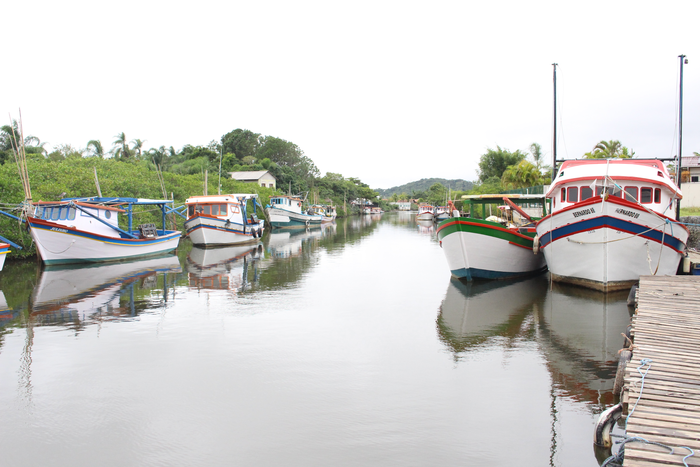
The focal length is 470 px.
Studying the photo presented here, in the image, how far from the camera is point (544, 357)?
297 inches

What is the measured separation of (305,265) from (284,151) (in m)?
60.3

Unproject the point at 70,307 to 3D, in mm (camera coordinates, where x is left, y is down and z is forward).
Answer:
(6405, 1690, 10734)

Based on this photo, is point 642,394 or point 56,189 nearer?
point 642,394

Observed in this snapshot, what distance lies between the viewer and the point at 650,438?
3814 mm

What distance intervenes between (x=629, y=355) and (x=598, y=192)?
8.07 m

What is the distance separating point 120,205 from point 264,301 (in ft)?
44.7

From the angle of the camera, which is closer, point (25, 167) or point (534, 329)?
point (534, 329)

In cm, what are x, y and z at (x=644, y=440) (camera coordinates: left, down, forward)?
(-236, 166, 376)

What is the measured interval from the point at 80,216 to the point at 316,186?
61.6m

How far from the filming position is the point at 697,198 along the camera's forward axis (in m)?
26.3

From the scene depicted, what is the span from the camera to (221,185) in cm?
4109

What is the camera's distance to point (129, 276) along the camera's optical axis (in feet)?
49.7

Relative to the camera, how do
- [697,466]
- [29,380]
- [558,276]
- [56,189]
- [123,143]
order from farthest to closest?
[123,143] → [56,189] → [558,276] → [29,380] → [697,466]

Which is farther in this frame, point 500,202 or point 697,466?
point 500,202

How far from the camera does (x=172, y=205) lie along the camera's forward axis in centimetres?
2633

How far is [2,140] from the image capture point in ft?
116

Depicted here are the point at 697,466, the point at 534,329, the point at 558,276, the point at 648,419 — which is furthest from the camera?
the point at 558,276

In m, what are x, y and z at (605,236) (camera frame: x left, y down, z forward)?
(-6.10, 0.07, 11.20)

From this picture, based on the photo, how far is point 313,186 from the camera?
7656 centimetres

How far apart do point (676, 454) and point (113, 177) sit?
26899 millimetres

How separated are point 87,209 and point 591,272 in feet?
54.9

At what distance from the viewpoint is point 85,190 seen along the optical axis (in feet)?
71.5
